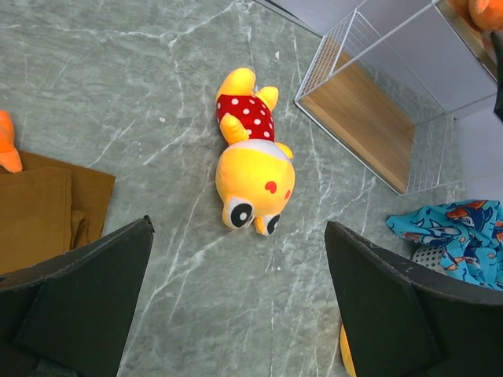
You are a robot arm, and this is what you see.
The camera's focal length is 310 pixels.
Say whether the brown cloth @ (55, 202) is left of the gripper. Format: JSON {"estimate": true}
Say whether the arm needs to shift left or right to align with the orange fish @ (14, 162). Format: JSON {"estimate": "left"}
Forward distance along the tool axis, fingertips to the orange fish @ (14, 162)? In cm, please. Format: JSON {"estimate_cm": 10.7}
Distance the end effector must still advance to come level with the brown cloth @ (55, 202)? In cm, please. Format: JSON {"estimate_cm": 7.2}
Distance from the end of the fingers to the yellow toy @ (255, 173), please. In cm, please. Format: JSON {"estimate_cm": 20.0}
